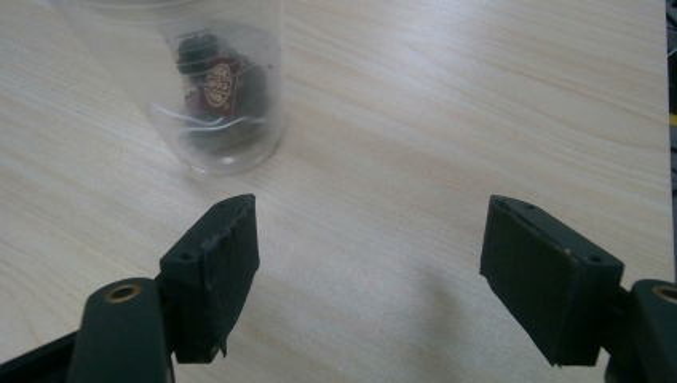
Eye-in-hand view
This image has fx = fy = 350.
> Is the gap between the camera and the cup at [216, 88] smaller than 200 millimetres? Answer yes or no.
yes
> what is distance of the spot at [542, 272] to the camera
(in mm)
72 millimetres
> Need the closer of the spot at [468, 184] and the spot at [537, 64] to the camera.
the spot at [468, 184]
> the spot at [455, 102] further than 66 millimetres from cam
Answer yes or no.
yes
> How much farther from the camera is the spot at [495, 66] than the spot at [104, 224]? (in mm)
49 millimetres
